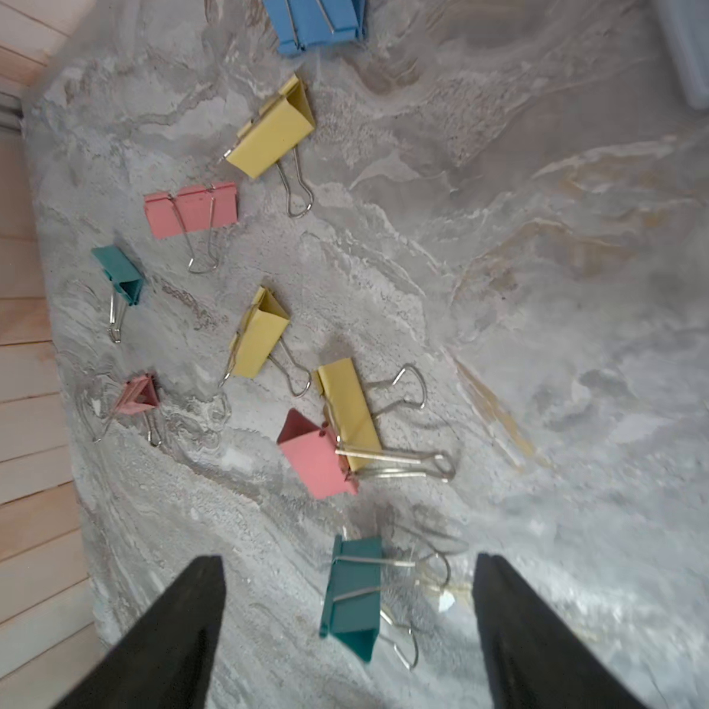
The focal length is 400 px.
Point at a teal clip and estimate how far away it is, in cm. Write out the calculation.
Location: (350, 598)
Edge pixels: (325, 594), (381, 601)
Apparent size = √((381 − 325)² + (601 − 594)²) = 56 px
Actual size ≈ 2.5 cm
Distance = focal length × actual size ÷ apparent size = 400 × 2.5 ÷ 56 = 17.9 cm
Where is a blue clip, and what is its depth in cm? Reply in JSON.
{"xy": [316, 25], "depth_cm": 18.4}
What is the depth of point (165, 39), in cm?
27.3
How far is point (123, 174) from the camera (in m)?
0.33
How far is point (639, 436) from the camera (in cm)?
13.8
